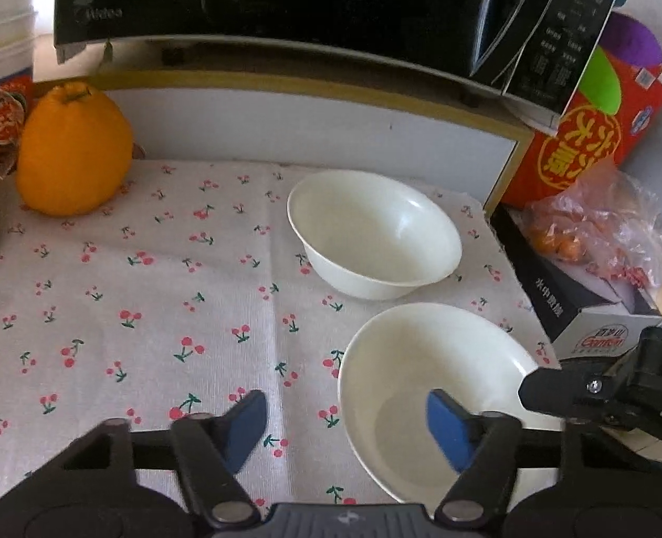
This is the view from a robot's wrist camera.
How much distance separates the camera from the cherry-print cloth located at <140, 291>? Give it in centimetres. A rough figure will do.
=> About 22 cm.
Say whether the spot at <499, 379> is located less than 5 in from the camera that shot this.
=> no
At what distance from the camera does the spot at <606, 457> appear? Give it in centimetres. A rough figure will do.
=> 7 cm.
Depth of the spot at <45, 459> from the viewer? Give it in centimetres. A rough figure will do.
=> 13 cm or so.
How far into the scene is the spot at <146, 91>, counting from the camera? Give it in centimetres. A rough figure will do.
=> 29 cm, roughly.
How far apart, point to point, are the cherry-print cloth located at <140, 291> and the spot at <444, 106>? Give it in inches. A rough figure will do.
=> That's roughly 12 in.
